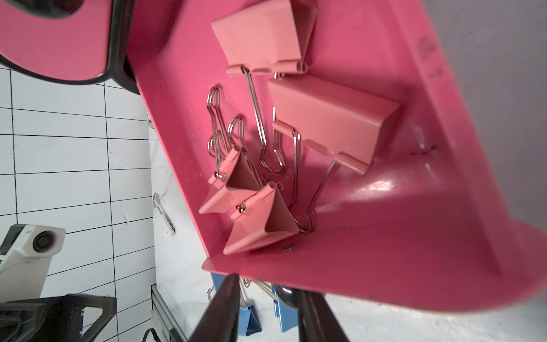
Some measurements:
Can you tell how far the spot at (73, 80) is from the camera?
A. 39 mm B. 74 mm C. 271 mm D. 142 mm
D

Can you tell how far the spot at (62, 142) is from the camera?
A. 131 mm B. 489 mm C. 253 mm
B

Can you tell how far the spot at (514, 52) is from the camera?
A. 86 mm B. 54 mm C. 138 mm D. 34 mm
A

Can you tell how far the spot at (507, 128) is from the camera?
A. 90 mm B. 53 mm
A

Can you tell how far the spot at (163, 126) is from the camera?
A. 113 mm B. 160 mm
B

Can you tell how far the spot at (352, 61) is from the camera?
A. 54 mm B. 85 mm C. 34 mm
B

